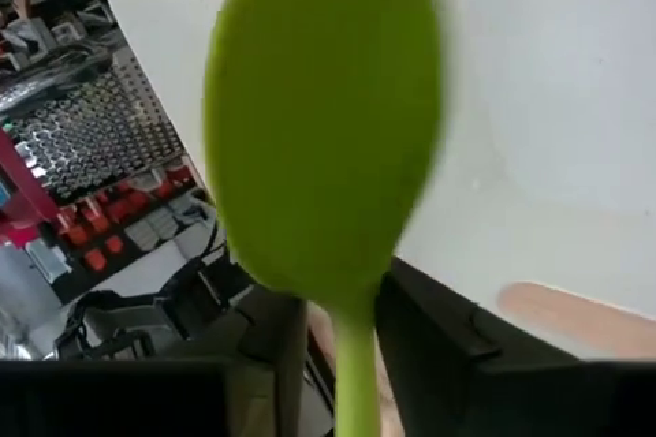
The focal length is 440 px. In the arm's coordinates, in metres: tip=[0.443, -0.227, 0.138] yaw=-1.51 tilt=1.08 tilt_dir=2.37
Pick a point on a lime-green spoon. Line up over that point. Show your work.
Lime-green spoon: pixel (324, 86)
Where the gripper would land: (626, 65)
Gap right in the picture ≈ -0.015 m
Gap up in the picture ≈ 0.044 m, ignoring height (the point only appears below the landing spot because of the viewpoint)
Picture right, in the arm's axes = (cos(yaw), sin(yaw)) = (cos(-1.51), sin(-1.51)) = (0.061, -0.998)
Picture up, in the arm's axes = (-sin(yaw), cos(yaw)) = (0.998, 0.061)
Move = gap right * picture right + gap up * picture up = -0.015 * (0.061, -0.998) + 0.044 * (0.998, 0.061) = (0.043, 0.018) m
Goal = tip + move = (0.443, -0.227) + (0.043, 0.018) = (0.486, -0.209) m
Distance to move = sqrt(0.043^2 + 0.018^2) = 0.047 m
Lined up to begin with (within 0.02 m)? 0.047 >= 0.02, so no
